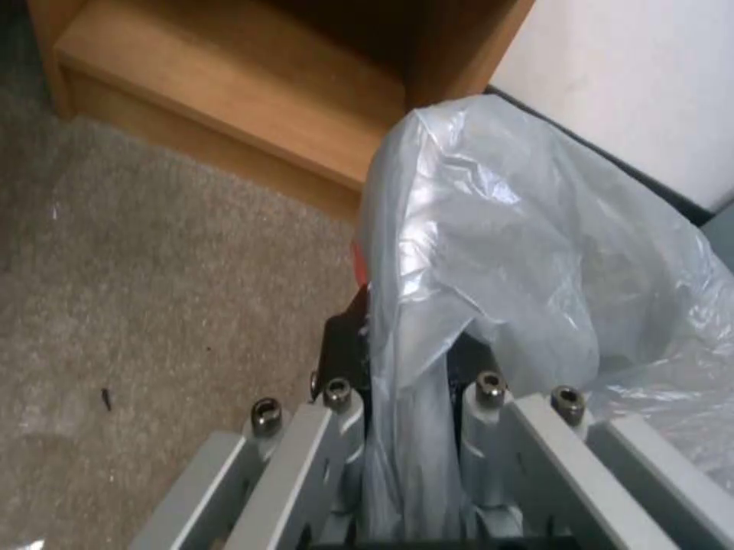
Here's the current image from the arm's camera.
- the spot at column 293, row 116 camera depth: 47.0 cm.
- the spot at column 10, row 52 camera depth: 41.6 cm.
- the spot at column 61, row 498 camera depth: 29.8 cm.
